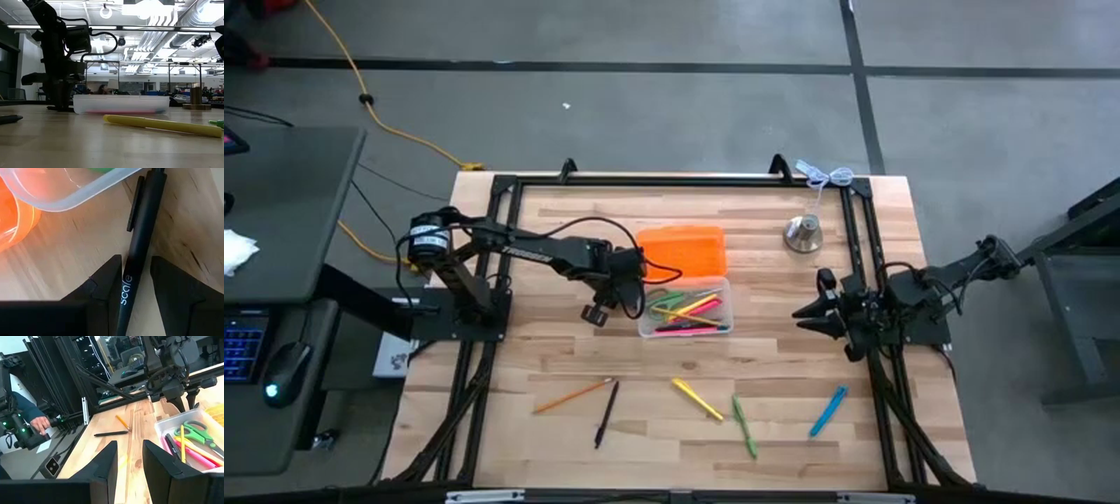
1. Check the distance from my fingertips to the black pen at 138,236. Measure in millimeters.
22 mm
